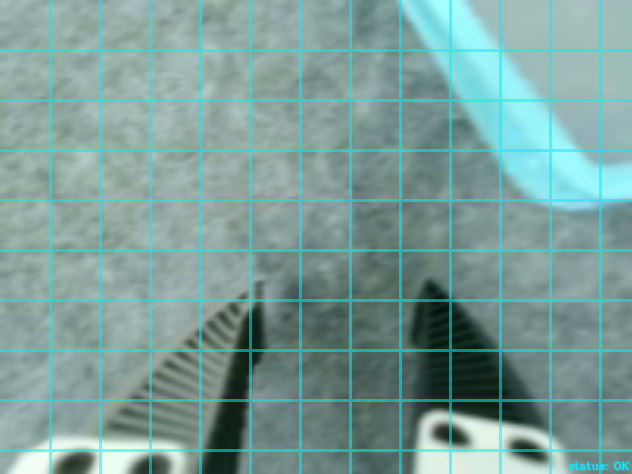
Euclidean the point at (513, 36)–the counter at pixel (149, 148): 15.1 cm
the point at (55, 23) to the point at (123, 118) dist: 5.9 cm
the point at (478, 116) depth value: 16.8 cm
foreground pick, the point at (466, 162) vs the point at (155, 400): The point at (155, 400)
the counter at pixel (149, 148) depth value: 18.1 cm
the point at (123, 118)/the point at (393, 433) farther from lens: The point at (123, 118)
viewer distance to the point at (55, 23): 19.7 cm
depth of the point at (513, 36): 17.6 cm
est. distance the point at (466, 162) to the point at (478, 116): 1.8 cm
